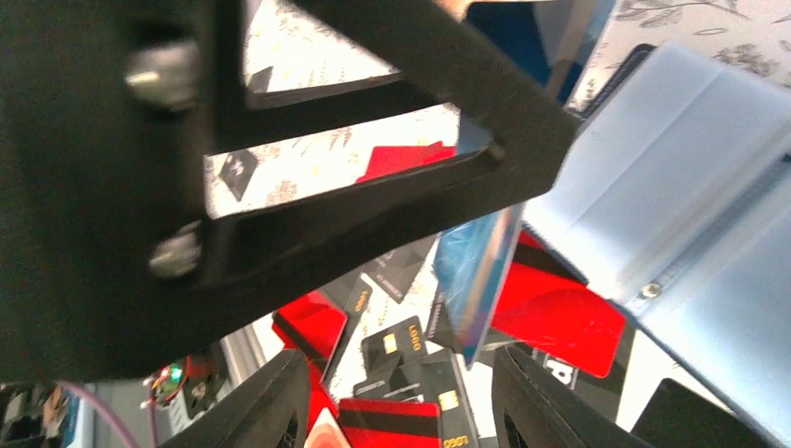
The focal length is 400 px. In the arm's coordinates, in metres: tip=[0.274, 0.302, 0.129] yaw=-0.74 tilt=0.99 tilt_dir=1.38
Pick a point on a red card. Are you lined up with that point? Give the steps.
Red card: pixel (380, 422)
Where the gripper would land if lowered straight down: (405, 370)
Gap right in the image ≈ -0.122 m
Gap up in the image ≈ -0.029 m
Image right, in the arm's axes = (cos(yaw), sin(yaw)) = (cos(-0.74), sin(-0.74)) = (0.738, -0.674)
Image up, in the arm's axes = (-sin(yaw), cos(yaw)) = (0.674, 0.738)
Move = gap right × image right + gap up × image up = -0.122 × (0.738, -0.674) + (-0.029) × (0.674, 0.738) = (-0.110, 0.061) m
New position = tip + move = (0.274, 0.302) + (-0.110, 0.061) = (0.164, 0.363) m
Length of the move = √((-0.110)² + 0.061²) = 0.126 m
Lined up (within 0.02 m)? 0.126 ≥ 0.02, so no
